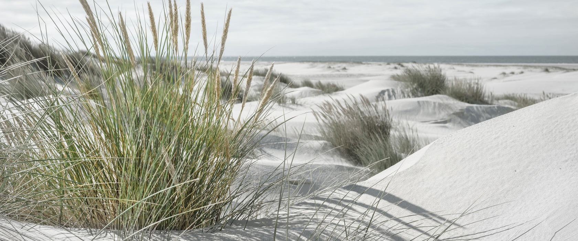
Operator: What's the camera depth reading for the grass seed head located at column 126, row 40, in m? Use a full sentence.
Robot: The grass seed head located at column 126, row 40 sits 1.54 m from the camera.
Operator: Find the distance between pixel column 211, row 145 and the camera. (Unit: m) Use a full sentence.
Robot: The camera's distance to pixel column 211, row 145 comes out to 1.61 m.
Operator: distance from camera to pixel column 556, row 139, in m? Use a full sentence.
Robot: The camera's distance to pixel column 556, row 139 comes out to 1.91 m.
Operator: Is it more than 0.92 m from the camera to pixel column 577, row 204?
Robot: yep
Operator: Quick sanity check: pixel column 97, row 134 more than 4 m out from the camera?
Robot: nope
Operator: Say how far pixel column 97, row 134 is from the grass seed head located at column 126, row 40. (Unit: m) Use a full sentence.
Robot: The segment joining pixel column 97, row 134 and the grass seed head located at column 126, row 40 has a length of 0.40 m.
